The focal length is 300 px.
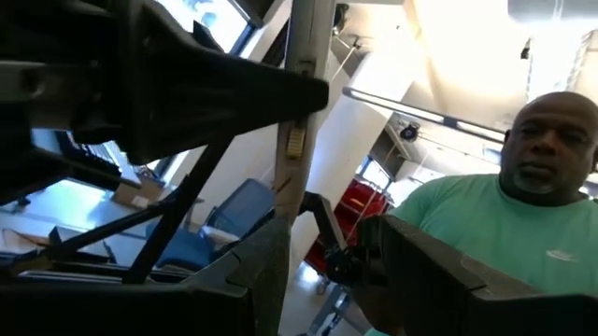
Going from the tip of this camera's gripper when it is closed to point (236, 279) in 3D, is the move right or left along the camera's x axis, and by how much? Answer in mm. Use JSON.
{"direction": "left", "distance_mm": 23}

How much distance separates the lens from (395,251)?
0.275 feet

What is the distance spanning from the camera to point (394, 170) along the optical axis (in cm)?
558.4

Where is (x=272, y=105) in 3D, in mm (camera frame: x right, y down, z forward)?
(-12, -27, 125)

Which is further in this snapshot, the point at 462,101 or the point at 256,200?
the point at 462,101

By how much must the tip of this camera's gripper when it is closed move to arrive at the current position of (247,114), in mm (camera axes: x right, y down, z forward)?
(-33, -42, 14)

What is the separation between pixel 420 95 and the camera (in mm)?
3822

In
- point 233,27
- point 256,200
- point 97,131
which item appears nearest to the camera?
point 97,131

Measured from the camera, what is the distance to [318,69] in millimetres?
131

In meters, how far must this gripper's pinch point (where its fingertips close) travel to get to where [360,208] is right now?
4.42

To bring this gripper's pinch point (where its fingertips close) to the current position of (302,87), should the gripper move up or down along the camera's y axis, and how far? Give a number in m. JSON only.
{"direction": "up", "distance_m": 0.054}

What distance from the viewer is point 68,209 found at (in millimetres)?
2390

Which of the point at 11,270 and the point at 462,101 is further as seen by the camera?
the point at 462,101

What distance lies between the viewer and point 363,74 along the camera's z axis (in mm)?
3473

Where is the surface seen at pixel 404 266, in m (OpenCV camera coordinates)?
(0.027, 0.025, 0.079)

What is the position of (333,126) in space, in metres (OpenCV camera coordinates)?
(0.369, -0.524, 3.578)

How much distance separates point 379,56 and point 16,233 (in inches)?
138.52

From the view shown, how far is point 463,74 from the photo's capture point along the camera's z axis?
328.8cm

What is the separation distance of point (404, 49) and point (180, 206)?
3.32 meters

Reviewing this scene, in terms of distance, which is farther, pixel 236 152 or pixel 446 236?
pixel 236 152

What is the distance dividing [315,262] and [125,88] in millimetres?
4220

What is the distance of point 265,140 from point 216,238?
226.6 cm

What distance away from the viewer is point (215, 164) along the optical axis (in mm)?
690

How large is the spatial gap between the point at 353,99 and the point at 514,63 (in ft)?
5.17

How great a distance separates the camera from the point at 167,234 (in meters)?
0.68

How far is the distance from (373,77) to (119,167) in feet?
10.03

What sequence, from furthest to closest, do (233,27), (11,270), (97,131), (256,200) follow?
1. (233,27)
2. (256,200)
3. (11,270)
4. (97,131)
